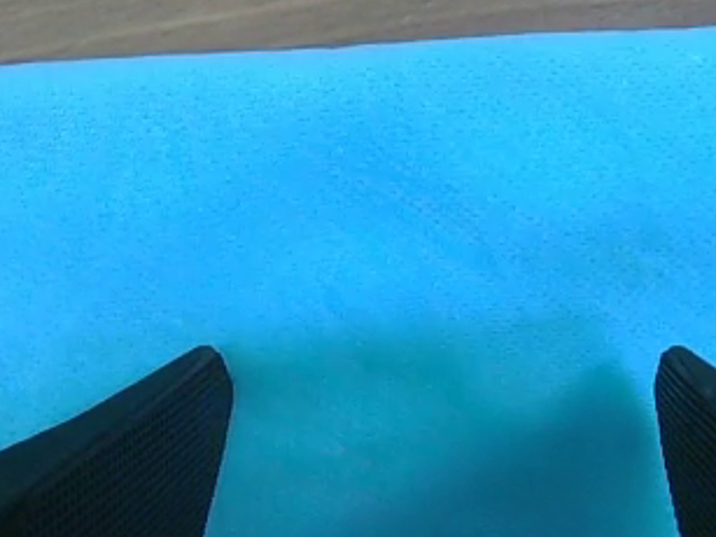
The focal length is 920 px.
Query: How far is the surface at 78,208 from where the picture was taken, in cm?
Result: 16.0
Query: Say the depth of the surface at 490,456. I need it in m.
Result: 0.158
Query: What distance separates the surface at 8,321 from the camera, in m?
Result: 0.158
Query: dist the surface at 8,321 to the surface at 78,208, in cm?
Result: 2.1
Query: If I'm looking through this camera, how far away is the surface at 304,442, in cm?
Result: 15.7
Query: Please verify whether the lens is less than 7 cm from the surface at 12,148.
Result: No.
